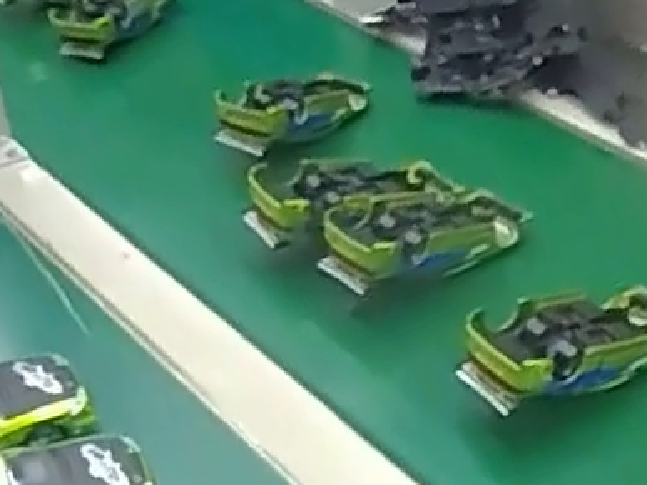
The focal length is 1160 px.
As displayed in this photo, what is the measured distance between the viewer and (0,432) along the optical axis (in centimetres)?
54.7

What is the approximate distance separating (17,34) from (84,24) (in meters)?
0.115

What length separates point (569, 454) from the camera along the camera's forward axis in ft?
1.876

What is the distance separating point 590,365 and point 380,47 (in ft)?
1.443

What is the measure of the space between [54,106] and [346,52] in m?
0.268

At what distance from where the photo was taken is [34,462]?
1.759 ft

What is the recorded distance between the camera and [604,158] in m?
0.788

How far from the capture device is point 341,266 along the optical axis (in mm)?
646

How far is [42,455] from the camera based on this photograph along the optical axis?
21.14 inches

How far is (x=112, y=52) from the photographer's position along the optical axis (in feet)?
3.141

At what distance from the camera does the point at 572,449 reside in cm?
57.3

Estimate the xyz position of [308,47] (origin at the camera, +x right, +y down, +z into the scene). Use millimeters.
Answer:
(-10, -156, 937)

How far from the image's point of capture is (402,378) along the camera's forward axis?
0.629 meters

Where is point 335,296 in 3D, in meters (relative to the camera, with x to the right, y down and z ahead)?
(0.008, 0.032, 0.691)

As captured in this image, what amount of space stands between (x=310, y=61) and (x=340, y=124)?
126 millimetres

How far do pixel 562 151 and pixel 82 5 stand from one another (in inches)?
16.55

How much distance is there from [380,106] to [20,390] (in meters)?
0.374

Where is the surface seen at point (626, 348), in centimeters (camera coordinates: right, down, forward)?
(14.9, 5.2, 55.9)
